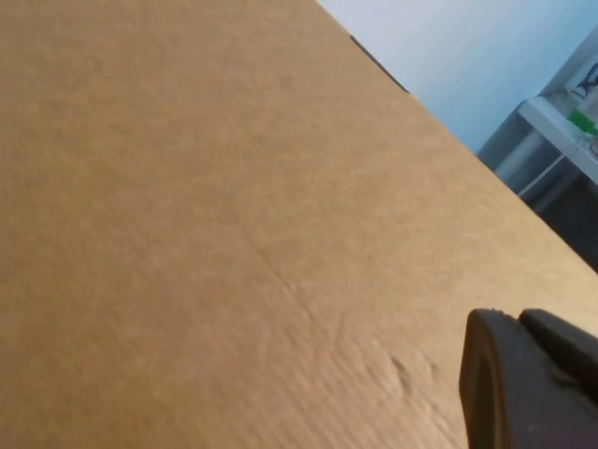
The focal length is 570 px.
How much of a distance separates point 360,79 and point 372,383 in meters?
0.17

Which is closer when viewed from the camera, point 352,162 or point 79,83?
point 79,83

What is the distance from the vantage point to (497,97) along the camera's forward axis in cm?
111.3

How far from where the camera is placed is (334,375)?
170mm

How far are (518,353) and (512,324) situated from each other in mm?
13

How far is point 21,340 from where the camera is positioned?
138mm

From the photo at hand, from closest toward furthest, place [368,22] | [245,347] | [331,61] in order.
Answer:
[245,347]
[331,61]
[368,22]

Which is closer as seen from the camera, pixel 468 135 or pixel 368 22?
pixel 368 22

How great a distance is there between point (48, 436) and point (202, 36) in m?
0.19

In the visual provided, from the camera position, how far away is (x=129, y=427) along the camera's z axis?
0.14 m

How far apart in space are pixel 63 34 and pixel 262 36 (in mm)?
97

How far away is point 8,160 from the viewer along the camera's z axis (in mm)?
171

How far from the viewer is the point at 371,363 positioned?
0.18m

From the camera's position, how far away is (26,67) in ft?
0.66

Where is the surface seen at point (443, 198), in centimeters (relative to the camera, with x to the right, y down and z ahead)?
(6.4, -1.4, 25.6)

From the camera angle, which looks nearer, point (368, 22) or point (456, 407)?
point (456, 407)

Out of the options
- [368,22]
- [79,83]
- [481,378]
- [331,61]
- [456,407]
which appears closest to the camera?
[481,378]

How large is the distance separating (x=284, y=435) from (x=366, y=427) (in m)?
0.03

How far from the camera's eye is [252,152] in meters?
0.22

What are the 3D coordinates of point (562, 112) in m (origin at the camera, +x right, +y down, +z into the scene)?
(0.566, -0.254, 1.245)

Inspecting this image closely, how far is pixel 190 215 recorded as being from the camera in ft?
0.61

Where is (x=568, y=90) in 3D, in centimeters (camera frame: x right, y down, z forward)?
(62.5, -32.6, 134.0)

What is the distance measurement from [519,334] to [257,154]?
14.0 centimetres
